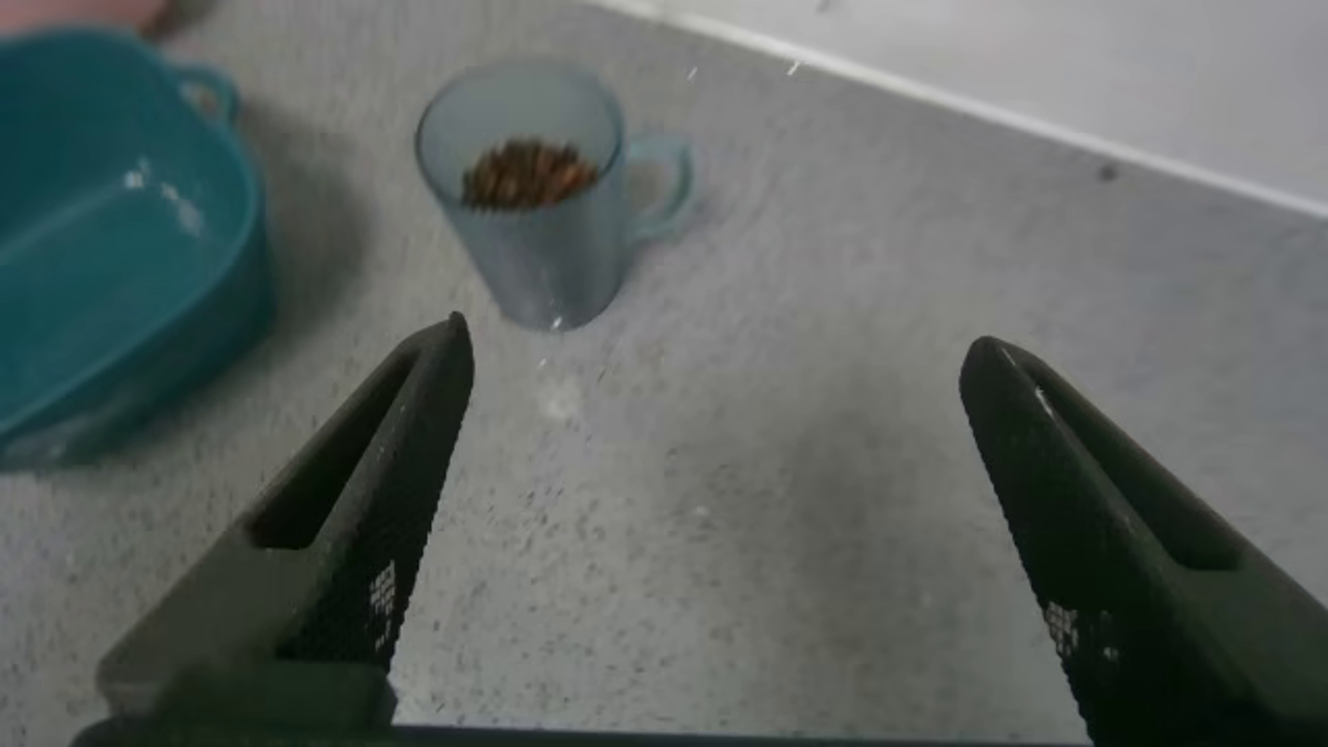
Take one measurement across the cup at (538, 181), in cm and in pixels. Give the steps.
Real size ~ 9.2 cm
Opposite edges: (471, 258), (613, 95)
Apparent size = sqrt((613 - 471)**2 + (258 - 95)**2) = 216 px
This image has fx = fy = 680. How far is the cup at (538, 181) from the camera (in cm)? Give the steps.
Distance from the camera = focal length * real size / apparent size = 680 * 9.2 / 216 = 29.0 cm
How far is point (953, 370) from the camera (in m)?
0.351
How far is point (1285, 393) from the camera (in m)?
0.347
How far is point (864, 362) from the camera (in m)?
0.352
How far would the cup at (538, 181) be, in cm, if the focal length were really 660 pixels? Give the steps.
Distance from the camera = focal length * real size / apparent size = 660 * 9.2 / 216 = 28.1 cm
